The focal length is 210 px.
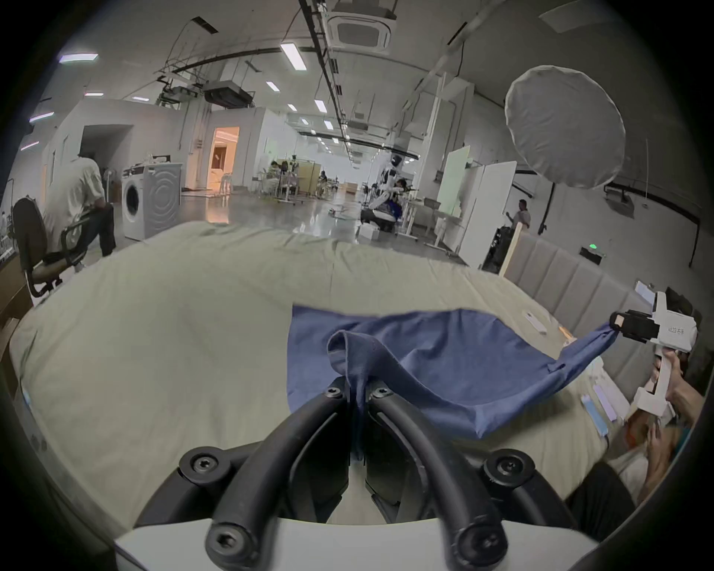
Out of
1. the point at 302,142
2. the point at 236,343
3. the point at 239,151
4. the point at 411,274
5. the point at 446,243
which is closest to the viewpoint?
the point at 236,343

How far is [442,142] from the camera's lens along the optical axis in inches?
186.86

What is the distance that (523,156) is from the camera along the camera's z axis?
0.94 meters

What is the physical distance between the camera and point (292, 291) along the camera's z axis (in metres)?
0.50

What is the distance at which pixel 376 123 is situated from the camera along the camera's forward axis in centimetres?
604.1

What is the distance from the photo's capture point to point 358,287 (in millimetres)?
605

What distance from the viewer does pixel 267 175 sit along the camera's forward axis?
5.48m

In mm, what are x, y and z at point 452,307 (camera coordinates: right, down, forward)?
(302, 67, 626)

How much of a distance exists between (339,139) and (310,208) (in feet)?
11.25

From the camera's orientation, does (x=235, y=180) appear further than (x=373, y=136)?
No

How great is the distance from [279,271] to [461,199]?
414.7cm

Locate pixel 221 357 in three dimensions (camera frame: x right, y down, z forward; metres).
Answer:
(-0.214, 0.112, 0.279)

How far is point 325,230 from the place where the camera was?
329.6 cm

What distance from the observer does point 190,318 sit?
0.33 m

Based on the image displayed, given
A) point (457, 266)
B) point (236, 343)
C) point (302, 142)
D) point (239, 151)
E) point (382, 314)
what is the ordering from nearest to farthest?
point (236, 343)
point (382, 314)
point (457, 266)
point (239, 151)
point (302, 142)

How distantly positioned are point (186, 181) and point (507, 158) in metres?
10.56

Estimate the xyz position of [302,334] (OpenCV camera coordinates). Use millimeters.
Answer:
(-101, 88, 372)

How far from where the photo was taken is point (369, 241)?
314.6cm

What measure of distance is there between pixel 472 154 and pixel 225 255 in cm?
717.4

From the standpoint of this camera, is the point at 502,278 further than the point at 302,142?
No

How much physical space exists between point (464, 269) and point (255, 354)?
1.11m

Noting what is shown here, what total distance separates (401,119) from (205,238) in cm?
792.1

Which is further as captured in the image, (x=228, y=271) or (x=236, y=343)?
(x=228, y=271)
